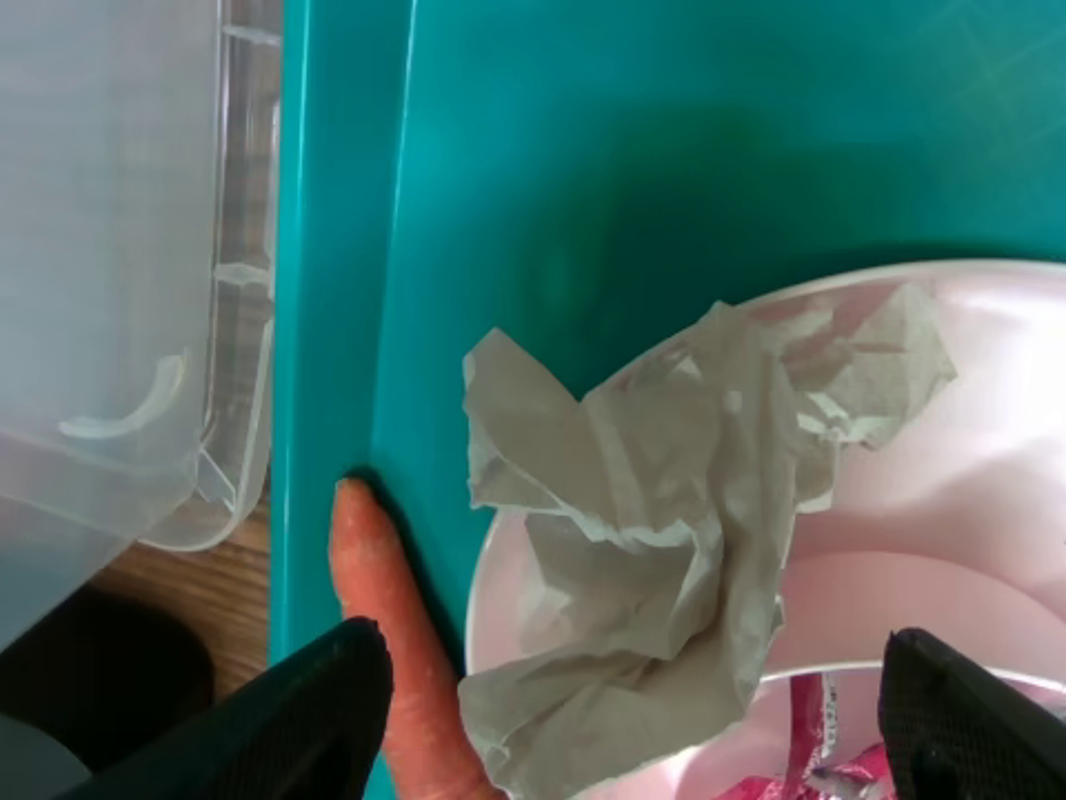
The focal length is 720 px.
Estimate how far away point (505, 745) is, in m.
0.10
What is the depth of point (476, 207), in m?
0.14
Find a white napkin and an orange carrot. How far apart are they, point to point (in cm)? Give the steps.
White napkin: at (662, 474), depth ~ 9.7 cm
Orange carrot: at (436, 767), depth ~ 17.1 cm
Difference in the image plane ~ 9.3 cm
Depth difference = 17.1 - 9.7 = 7.4 cm
Distance = sqrt(difference in the image plane**2 + depth difference**2) = sqrt(9.3**2 + 7.4**2) = 11.9 cm
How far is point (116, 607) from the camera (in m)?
0.20
